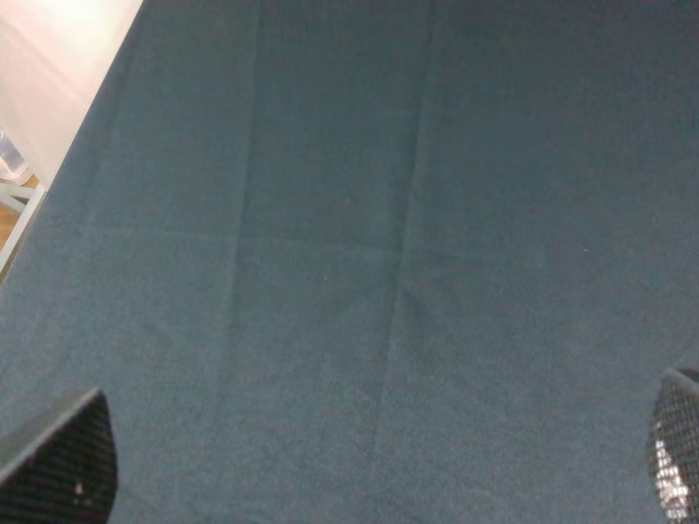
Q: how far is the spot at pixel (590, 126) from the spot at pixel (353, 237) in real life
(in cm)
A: About 18.3 cm.
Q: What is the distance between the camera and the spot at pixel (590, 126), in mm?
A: Depth: 450 mm.
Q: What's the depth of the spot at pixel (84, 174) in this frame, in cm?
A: It's roughly 42.7 cm from the lens.
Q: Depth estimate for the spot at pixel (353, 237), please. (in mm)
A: Somewhere near 404 mm.
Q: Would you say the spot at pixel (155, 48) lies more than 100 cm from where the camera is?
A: No.
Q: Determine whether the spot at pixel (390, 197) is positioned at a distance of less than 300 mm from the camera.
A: No.
